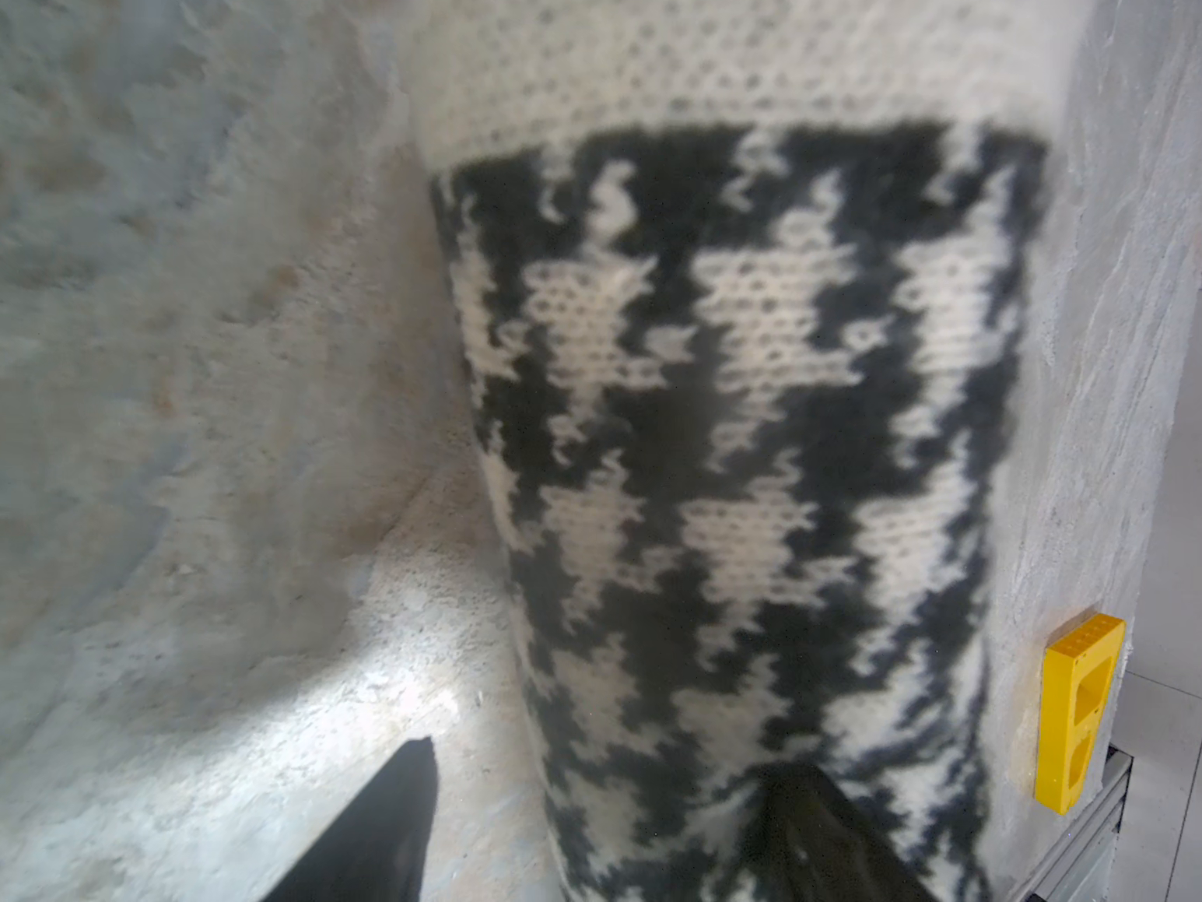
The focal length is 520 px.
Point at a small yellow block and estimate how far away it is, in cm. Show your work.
Pixel: (1080, 666)
Opposite edges: (1043, 804), (1092, 617)
Span in the image = sqrt((1092 - 1043)**2 + (804 - 617)**2) = 193 px
Physical span ~ 12.9 cm
Depth = focal length * physical span / span in the image = 520 * 12.9 / 193 = 34.8 cm
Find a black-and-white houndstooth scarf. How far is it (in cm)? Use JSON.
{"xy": [737, 199], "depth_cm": 5.9}
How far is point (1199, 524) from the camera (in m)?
0.47
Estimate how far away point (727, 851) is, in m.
0.08
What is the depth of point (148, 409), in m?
0.09
